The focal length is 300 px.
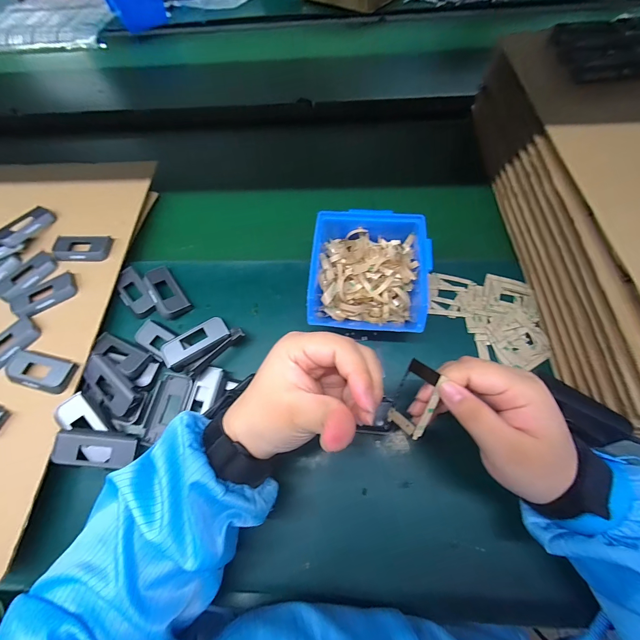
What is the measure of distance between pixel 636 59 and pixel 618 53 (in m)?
0.021

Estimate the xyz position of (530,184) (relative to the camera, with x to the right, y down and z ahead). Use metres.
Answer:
(0.249, -0.161, 0.357)

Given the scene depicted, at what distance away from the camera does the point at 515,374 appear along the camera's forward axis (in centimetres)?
21.0

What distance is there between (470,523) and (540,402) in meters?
0.152

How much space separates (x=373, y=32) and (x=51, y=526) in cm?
105.9

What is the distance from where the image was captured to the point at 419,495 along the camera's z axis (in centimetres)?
28.9

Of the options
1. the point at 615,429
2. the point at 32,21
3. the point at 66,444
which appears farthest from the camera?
the point at 32,21

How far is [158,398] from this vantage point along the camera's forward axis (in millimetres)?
335

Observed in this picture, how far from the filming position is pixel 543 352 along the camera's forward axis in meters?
0.333

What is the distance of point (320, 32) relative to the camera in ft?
2.412

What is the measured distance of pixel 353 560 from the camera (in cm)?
27.3

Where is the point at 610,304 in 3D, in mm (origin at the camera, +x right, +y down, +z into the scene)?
(246, -14, 256)

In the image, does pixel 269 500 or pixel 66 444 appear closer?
pixel 269 500

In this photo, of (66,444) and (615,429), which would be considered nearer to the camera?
(615,429)

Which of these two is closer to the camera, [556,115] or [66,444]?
[66,444]

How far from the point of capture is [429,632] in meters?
0.220

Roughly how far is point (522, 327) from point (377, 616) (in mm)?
305

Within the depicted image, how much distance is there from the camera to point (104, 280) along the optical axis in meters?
0.381

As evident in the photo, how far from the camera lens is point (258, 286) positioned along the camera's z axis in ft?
1.268

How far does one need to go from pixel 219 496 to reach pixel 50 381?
259 millimetres

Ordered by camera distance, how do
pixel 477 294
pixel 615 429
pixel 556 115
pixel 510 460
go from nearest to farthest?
pixel 510 460 < pixel 615 429 < pixel 477 294 < pixel 556 115

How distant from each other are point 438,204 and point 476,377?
38.1 cm

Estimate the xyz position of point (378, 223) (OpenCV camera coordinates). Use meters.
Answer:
(0.069, -0.113, 0.354)
